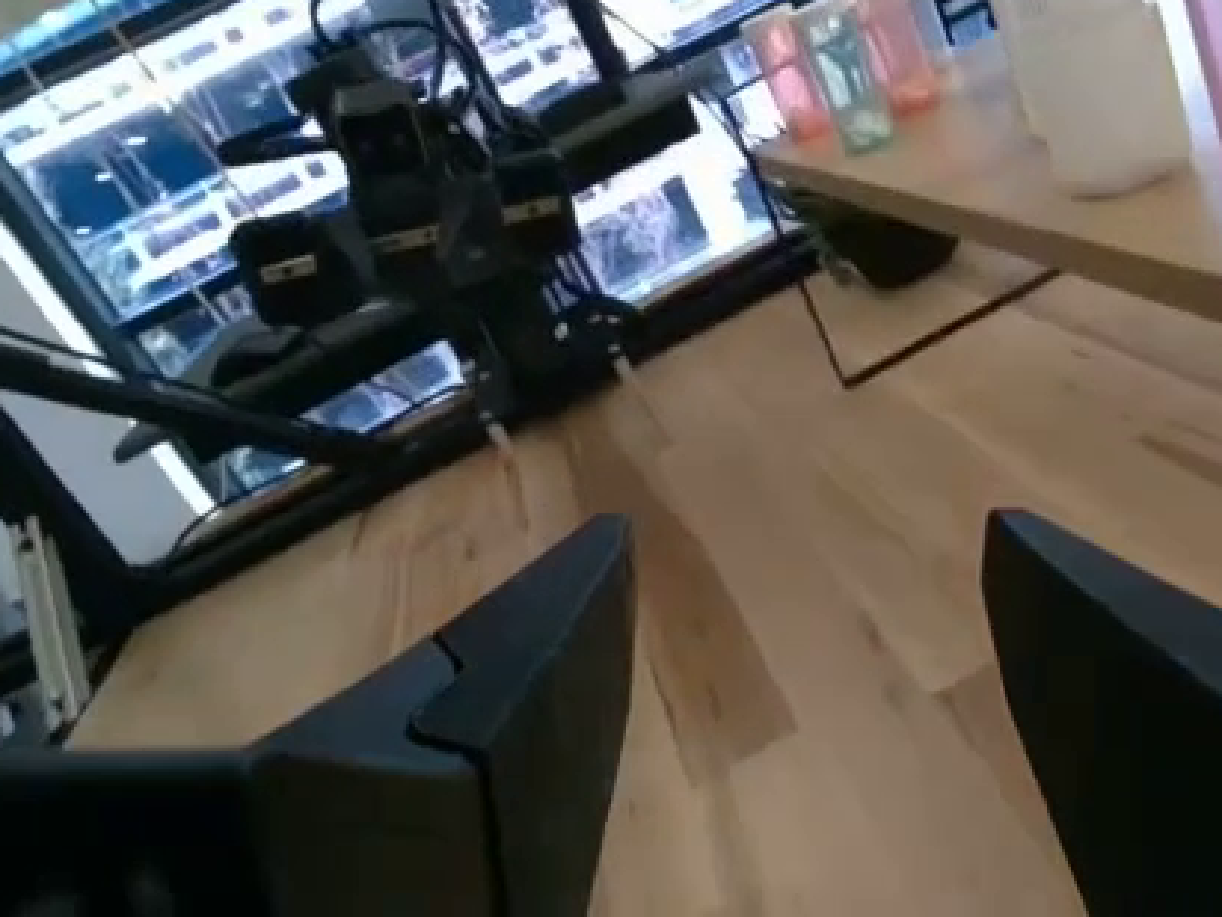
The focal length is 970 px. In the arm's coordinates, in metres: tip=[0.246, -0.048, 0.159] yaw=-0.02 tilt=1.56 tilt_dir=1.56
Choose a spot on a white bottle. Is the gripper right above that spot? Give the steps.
White bottle: pixel (1090, 31)
Spot straight below the gripper: below the picture
Gap right in the picture ≈ 0.087 m
Gap up in the picture ≈ 0.145 m
Picture right, in the arm's axes = (cos(yaw), sin(yaw)) = (cos(-0.02), sin(-0.02)) = (1.000, -0.020)
Picture up, in the arm's axes = (-sin(yaw), cos(yaw)) = (0.020, 1.000)
Move = gap right · picture right + gap up · picture up = 0.087 · (1.000, -0.020) + 0.145 · (0.020, 1.000) = (0.090, 0.143) m
Target = tip + move = (0.246, -0.048) + (0.090, 0.143) = (0.336, 0.095) m
Distance to move = √(0.090² + 0.143²) = 0.169 m
Lined up (within 0.02 m)? 0.169 ≥ 0.02, so no
